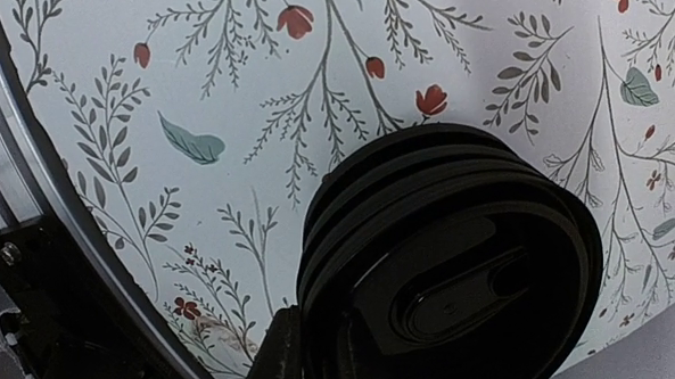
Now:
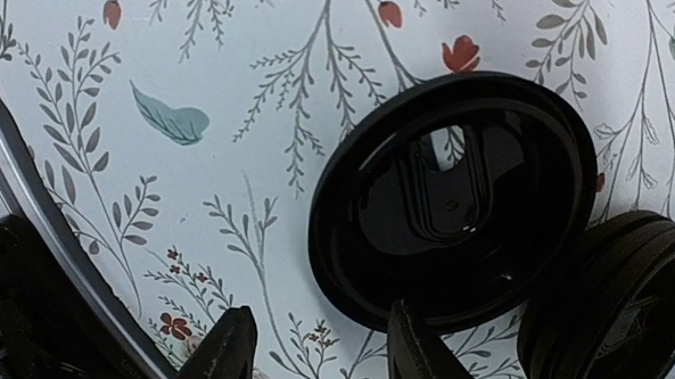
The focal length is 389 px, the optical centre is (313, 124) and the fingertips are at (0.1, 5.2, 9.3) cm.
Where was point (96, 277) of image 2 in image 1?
[119, 267]
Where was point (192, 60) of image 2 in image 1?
[212, 98]
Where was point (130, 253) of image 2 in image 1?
[152, 248]
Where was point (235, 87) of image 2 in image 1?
[246, 120]
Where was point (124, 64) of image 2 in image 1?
[153, 97]
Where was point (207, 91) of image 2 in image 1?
[224, 123]
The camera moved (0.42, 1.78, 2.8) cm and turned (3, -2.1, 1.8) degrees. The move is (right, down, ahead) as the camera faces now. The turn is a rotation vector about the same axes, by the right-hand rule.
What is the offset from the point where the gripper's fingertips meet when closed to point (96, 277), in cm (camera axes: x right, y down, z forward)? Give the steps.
In image 1: (119, 267)
Lens distortion: too large to triangulate
Estimated depth ≈ 13.5 cm
Right of the camera ≈ -9.0 cm
Down from the camera ≈ 6.3 cm
From the fingertips = (right, down, depth) - fingertips = (-9.0, 6.3, 13.5) - (0.1, 5.2, 9.3) = (-9.1, 1.1, 4.2) cm
Between the fingers? no
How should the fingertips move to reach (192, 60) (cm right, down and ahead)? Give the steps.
In image 1: (212, 98)
Lens distortion: small
Corrected for the turn = (212, 98) rotated by (-3, 2.1, -1.8) degrees = (227, 121)
Parallax in y = 121 - 60 = 61 px
Pixels from centre = 121 - 124 = -3 px
Depth = (focal length · move down - pixels from centre · move ahead) / parallax = (389 · 1.78 - (-3) · 2.8) / 61 = (692.42 - (-8.4)) / 61 = 700.82 / 61 = 11.5 cm
Right of the camera ≈ -3.7 cm
Down from the camera ≈ -2.0 cm
From the fingertips = (right, down, depth) - fingertips = (-3.7, -2.0, 11.5) - (0.1, 5.2, 9.3) = (-3.8, -7.2, 2.2) cm
Between the fingers? no
